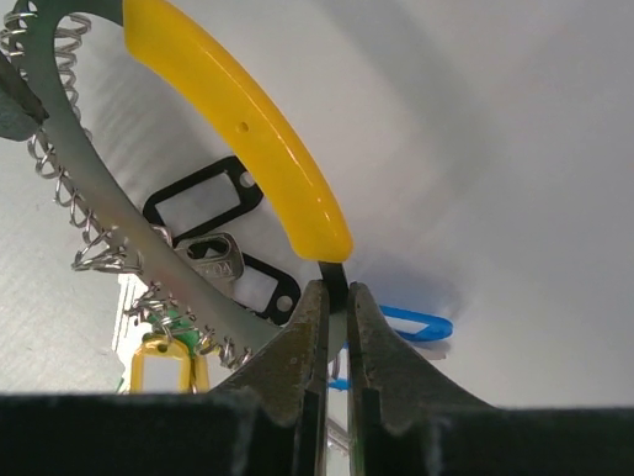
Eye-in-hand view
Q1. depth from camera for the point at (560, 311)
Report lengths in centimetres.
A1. 21.5 cm

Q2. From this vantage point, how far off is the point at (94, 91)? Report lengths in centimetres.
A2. 20.0 cm

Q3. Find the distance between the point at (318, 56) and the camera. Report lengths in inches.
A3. 7.9 in

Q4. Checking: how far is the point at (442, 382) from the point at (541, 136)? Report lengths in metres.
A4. 0.155 m

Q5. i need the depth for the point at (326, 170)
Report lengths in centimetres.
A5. 20.6 cm

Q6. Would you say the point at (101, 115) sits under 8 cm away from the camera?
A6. No

